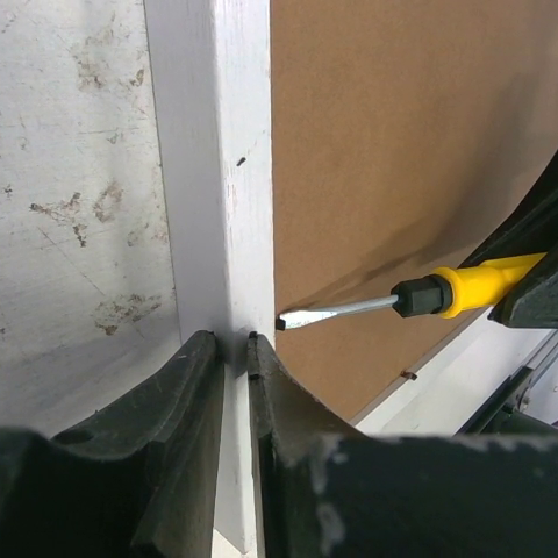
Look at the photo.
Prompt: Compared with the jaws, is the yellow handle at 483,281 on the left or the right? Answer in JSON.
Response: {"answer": "right"}

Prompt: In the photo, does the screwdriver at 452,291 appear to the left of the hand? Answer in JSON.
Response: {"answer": false}

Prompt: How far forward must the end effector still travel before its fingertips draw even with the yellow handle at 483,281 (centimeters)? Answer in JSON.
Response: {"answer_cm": 4.2}

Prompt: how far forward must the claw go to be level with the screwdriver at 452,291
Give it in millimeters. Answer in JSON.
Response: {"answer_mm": 34}

